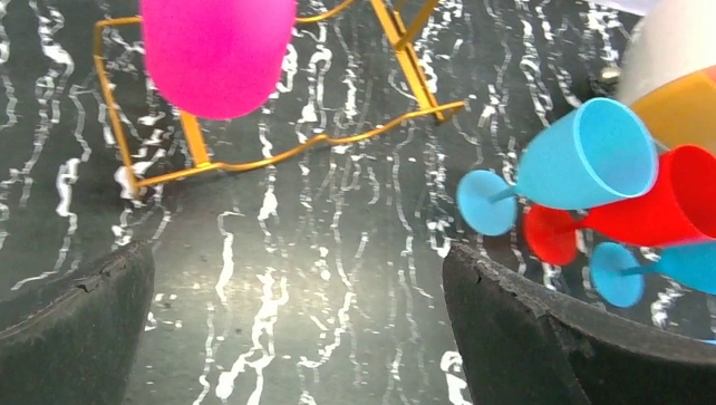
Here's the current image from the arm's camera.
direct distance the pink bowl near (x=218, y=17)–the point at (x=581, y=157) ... 29.8 cm.
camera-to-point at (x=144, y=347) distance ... 37.8 cm.
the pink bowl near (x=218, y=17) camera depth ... 20.9 cm.
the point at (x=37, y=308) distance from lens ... 8.6 cm.
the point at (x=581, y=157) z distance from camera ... 38.8 cm.
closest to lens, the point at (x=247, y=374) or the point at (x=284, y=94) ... The point at (x=247, y=374).
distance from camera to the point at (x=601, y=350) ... 7.6 cm.
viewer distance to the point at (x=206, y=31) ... 21.4 cm.
